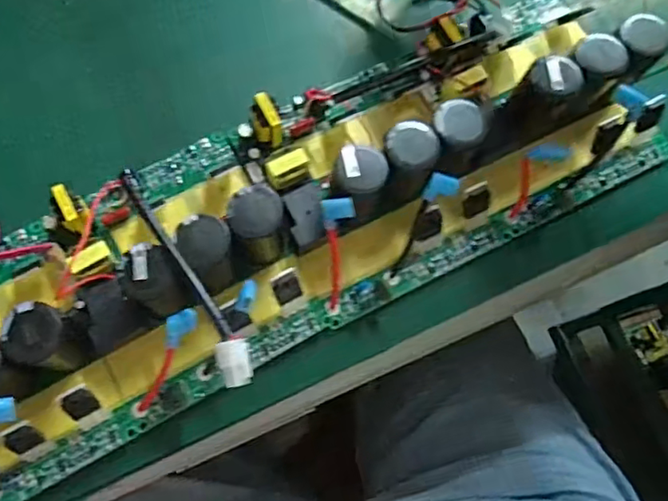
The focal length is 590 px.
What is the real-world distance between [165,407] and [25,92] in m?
0.25

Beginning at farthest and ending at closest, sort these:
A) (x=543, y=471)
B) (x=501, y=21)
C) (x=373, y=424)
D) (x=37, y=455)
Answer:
(x=373, y=424)
(x=543, y=471)
(x=501, y=21)
(x=37, y=455)

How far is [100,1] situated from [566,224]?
0.36 metres

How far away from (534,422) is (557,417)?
1.14 inches

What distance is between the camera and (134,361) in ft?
1.05

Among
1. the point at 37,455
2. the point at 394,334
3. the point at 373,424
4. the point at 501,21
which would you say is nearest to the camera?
the point at 37,455

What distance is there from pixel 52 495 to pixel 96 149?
0.24 m

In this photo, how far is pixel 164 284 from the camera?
0.939ft

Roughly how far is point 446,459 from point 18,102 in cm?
43.7

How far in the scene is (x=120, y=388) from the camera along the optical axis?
31.4cm

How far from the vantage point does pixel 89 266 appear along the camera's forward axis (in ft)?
1.02

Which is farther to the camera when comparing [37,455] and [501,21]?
[501,21]

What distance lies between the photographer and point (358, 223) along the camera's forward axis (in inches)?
13.45

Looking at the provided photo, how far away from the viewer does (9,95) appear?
38.8 cm

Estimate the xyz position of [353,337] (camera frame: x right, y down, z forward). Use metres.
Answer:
(0.011, 0.051, 0.347)

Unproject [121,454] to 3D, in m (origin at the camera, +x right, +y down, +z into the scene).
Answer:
(-0.116, 0.112, 0.313)

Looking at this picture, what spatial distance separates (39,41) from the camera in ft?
1.29

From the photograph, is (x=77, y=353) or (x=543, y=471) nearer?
(x=77, y=353)

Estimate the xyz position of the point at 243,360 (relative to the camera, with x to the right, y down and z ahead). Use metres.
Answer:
(-0.042, 0.050, 0.265)

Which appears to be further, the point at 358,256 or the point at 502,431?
the point at 502,431

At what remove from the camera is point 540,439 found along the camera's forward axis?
1.691 feet

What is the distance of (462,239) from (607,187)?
0.10 metres

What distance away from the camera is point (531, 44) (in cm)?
39.5
